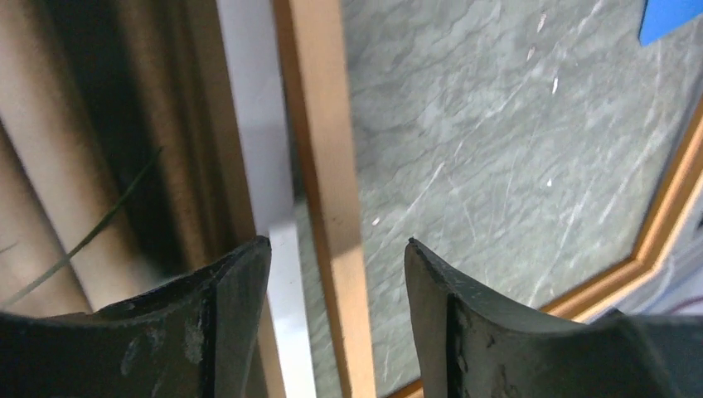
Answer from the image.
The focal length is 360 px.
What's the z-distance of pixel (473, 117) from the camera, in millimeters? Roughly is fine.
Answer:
184
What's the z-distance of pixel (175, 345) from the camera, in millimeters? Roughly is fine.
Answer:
68
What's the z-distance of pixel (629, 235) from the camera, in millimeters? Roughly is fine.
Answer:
337
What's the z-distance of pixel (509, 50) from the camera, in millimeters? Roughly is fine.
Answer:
176
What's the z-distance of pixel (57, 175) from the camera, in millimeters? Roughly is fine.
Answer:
110
